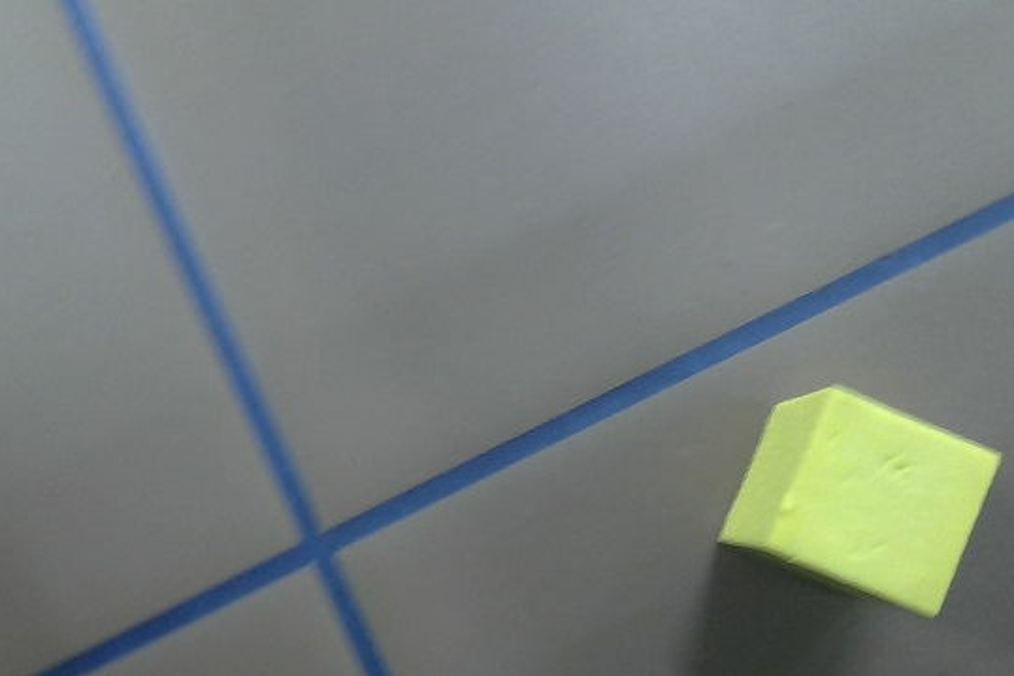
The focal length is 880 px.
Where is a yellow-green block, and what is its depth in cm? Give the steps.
Pixel: (862, 494)
Endpoints: (827, 579), (894, 411)
Apparent span = √((894 − 827)² + (579 − 411)²) = 181 px
True span ≈ 6.3 cm
Distance = focal length × true span ÷ apparent span = 880 × 6.3 ÷ 181 = 30.6 cm
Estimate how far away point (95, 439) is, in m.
0.373
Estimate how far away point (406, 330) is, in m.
0.370
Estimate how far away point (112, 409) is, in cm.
37.4
